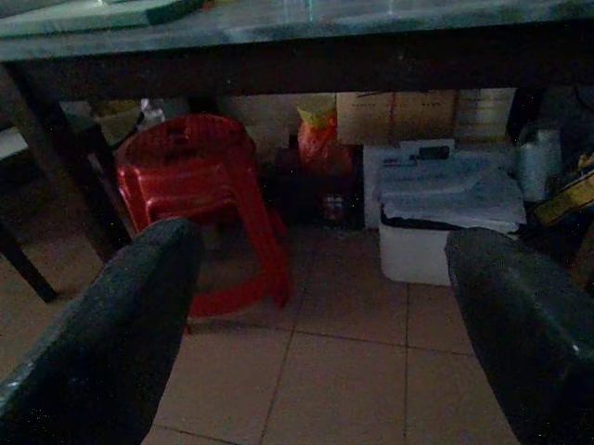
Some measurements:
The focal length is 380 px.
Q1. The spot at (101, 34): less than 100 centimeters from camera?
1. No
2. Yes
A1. 2

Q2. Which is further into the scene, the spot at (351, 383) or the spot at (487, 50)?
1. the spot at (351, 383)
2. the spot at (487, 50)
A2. 1

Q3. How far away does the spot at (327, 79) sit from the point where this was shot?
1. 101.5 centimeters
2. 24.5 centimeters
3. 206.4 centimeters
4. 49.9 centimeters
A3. 4

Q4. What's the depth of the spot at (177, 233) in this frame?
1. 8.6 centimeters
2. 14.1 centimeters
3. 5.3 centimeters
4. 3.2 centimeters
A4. 1

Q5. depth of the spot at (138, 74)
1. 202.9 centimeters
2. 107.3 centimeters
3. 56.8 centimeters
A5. 3

